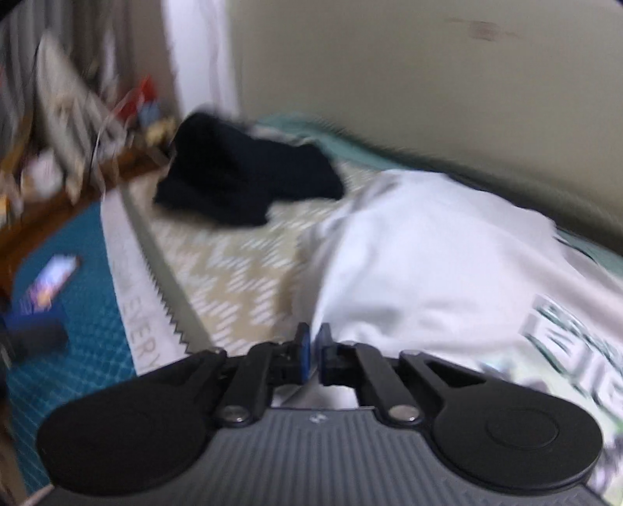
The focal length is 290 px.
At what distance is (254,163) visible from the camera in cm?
28.4

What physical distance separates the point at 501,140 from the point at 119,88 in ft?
3.329

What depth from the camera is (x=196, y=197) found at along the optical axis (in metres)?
0.306

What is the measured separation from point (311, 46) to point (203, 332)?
19.88 inches

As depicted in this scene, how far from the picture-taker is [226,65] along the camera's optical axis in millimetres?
557

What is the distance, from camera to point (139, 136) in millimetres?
561

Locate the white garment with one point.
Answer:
(421, 249)

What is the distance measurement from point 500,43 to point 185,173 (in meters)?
0.430

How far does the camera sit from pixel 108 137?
499mm

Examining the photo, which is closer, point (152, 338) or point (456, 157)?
point (152, 338)

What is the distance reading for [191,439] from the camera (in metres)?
0.044

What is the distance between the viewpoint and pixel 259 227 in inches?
11.65

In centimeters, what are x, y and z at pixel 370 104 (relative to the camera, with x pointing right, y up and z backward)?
(8.2, 26.2, -42.5)

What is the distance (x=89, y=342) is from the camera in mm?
197

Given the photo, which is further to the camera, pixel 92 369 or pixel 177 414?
pixel 92 369

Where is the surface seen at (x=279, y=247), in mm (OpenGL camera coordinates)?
(-40, 15, -281)

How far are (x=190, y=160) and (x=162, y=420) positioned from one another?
32.1cm

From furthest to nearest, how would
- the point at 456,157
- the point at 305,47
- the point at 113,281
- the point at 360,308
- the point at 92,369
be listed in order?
the point at 305,47, the point at 456,157, the point at 113,281, the point at 92,369, the point at 360,308
